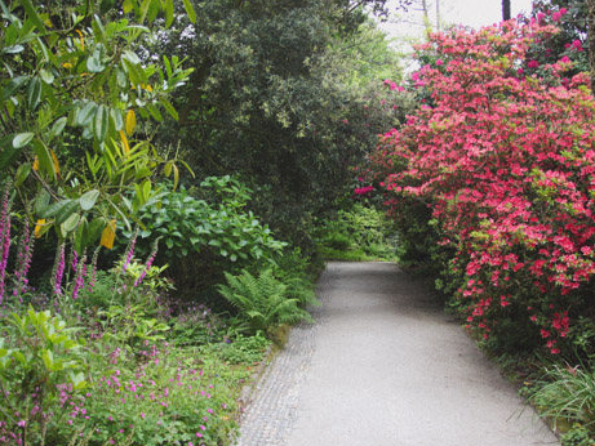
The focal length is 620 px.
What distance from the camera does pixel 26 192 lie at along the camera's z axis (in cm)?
288

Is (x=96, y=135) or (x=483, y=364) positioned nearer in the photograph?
(x=96, y=135)

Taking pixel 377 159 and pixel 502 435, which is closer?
pixel 502 435

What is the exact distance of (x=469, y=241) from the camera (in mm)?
6809

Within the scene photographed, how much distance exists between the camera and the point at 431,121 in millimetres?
7540

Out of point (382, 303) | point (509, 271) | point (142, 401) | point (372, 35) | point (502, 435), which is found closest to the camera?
point (142, 401)

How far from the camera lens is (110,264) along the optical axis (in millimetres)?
7248

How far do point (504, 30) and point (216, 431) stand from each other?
707 cm

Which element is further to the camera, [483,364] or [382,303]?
[382,303]

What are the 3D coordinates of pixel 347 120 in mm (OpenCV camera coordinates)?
(760, -1561, 9394)

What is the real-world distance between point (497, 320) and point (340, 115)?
3923mm

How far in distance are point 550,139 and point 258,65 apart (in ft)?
13.2

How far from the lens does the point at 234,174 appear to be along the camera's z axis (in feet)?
29.9

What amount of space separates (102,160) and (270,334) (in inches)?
212

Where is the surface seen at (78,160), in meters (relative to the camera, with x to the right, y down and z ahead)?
(-2.61, -0.75, 7.29)

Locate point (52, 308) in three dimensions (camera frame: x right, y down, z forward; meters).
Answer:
(-1.53, 0.53, 3.87)

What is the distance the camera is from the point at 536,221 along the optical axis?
18.7ft

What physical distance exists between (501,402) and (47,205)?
467cm

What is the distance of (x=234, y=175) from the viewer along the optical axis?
9.03m

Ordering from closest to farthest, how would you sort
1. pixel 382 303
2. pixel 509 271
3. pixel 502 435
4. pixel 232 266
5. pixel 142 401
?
pixel 142 401 < pixel 502 435 < pixel 509 271 < pixel 232 266 < pixel 382 303

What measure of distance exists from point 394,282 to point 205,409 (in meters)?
8.26

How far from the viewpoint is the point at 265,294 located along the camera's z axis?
7.10m

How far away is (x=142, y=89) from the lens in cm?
244
